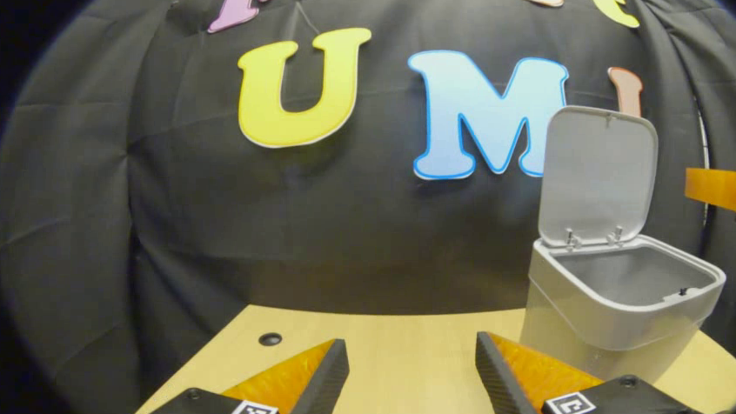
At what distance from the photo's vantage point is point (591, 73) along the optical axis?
45.3 centimetres

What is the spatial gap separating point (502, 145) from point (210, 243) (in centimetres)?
74.2

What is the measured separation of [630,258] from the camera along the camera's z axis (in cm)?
25.8

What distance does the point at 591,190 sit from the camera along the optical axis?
0.863 feet

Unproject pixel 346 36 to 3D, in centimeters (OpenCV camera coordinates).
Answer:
(-6.6, -45.7, 54.8)

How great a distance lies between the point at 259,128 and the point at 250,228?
262mm

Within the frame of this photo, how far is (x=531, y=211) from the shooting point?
51.5 cm

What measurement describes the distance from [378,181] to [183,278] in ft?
2.167

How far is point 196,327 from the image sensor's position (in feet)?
2.264

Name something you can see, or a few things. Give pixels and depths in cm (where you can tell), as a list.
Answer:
- grey desktop bin (587,333)
- light wooden table (404,394): 36.3 cm

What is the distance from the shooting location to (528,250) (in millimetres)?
526

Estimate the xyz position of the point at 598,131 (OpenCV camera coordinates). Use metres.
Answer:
(0.270, -0.108, 0.237)

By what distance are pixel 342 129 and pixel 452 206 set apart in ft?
0.967

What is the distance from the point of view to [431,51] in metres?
0.522

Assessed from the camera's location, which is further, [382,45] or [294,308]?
[294,308]

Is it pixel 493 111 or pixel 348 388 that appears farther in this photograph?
pixel 493 111

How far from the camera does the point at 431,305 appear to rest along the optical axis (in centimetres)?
58.8
